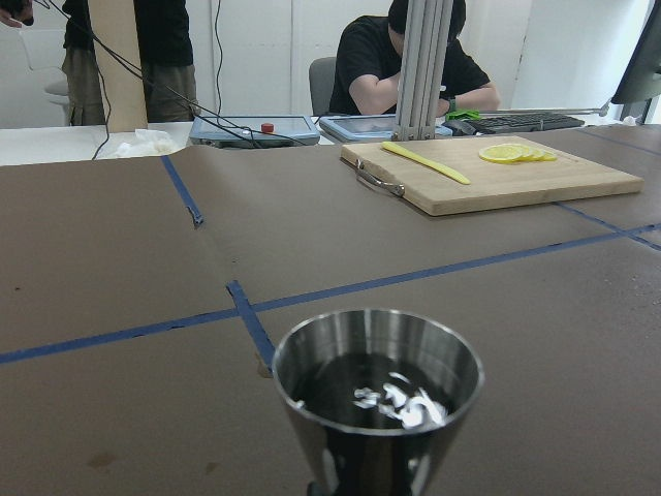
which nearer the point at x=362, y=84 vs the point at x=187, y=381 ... point at x=187, y=381
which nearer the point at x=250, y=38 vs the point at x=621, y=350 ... point at x=621, y=350
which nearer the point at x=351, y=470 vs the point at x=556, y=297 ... point at x=351, y=470
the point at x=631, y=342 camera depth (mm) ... 327
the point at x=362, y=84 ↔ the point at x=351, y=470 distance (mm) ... 1435
